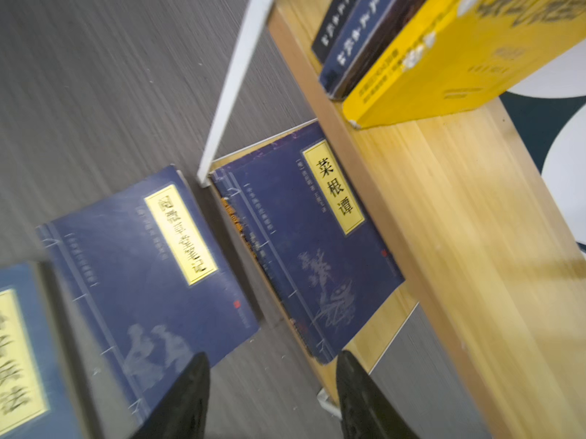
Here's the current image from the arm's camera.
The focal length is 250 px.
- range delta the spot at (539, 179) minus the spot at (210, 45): -11 centimeters
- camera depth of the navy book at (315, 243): 24 centimeters
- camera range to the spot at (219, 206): 29 centimeters
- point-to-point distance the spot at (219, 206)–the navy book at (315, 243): 13 centimeters
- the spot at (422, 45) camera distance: 9 centimeters
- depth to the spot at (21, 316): 18 centimeters
